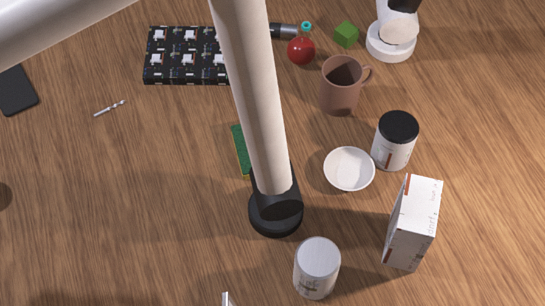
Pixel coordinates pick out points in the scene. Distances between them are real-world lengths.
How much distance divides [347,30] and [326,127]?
23.1 centimetres

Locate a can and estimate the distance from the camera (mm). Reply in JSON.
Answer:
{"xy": [315, 268], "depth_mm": 989}

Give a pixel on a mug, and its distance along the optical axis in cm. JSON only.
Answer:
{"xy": [342, 76], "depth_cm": 127.6}

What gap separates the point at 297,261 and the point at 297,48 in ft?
1.60

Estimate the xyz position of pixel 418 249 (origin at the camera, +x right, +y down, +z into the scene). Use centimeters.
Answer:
(23.7, 15.6, 101.4)

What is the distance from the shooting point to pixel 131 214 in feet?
3.79

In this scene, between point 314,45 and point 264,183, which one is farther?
point 314,45

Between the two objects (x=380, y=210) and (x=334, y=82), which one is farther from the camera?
(x=334, y=82)

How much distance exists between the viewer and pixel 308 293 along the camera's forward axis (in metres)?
1.05

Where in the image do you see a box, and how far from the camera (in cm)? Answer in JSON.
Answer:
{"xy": [412, 222], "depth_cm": 97.5}

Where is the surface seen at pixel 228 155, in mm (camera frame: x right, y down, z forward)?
(-86, 4, 1221)

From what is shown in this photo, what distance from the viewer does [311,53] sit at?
4.249ft

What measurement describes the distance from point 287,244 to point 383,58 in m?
0.47

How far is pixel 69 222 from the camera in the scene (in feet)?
3.76

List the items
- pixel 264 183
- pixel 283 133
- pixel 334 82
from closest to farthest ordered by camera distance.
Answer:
pixel 283 133, pixel 264 183, pixel 334 82

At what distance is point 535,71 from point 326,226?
0.58 meters

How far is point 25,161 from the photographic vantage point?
1213mm

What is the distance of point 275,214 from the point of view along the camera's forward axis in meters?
1.06

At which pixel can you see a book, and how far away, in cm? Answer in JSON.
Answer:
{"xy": [183, 57], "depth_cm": 131.3}

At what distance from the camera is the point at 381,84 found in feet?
4.29

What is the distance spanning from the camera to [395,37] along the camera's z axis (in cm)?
127.6
